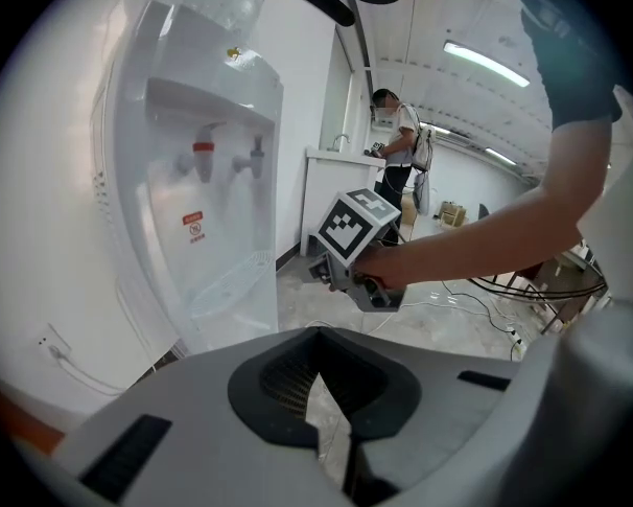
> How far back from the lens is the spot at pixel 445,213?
392.6 centimetres.
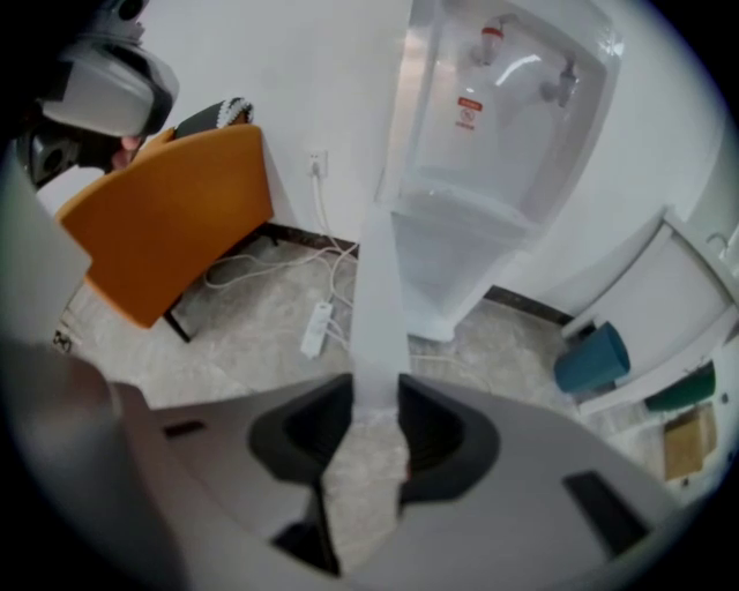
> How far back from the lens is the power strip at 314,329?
50.4 centimetres.
